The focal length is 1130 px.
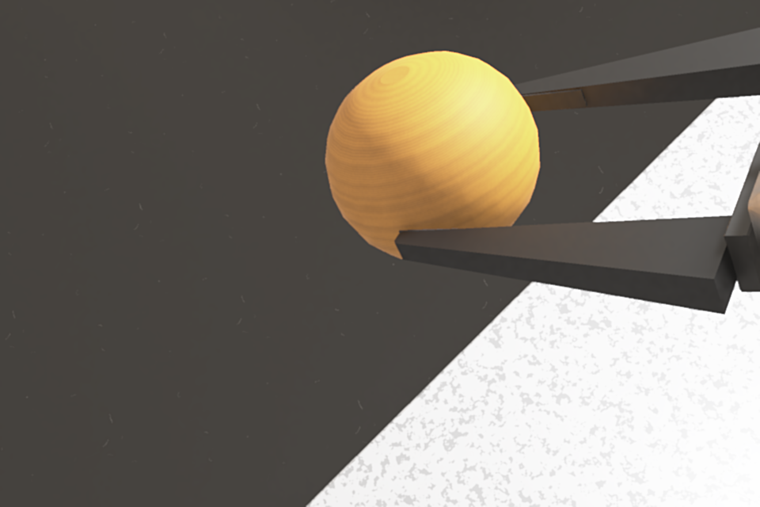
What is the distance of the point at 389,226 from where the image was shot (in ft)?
1.10

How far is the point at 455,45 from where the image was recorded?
206.2 centimetres

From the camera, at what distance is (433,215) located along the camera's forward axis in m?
0.33

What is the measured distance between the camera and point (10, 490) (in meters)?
1.74

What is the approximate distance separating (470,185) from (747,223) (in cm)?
8.7

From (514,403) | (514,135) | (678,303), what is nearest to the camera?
(678,303)

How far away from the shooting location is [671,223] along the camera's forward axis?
0.28m

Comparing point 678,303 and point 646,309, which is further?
point 646,309

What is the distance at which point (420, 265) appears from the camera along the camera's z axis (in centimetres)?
183.4

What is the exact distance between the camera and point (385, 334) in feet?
5.84

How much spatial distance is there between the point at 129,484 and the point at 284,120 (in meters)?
0.70

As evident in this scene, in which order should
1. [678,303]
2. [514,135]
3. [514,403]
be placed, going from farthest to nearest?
1. [514,403]
2. [514,135]
3. [678,303]

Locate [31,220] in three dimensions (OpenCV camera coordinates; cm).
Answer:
(-62.1, -5.8, 200.6)

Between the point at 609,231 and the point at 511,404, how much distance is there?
1.406 feet

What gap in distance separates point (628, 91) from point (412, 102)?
0.07m

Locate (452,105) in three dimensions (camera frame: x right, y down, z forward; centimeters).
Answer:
(2.1, -4.3, 32.7)

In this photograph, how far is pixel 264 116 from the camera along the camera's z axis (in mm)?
2046

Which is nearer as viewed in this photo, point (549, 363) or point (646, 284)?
point (646, 284)

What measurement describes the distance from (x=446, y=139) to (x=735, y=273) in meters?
0.09

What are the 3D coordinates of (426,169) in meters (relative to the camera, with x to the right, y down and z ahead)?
(0.013, -0.024, 0.324)

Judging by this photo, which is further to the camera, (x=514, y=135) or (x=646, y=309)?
(x=646, y=309)

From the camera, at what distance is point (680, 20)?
2.01 meters

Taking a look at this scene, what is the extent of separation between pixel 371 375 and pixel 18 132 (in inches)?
34.22
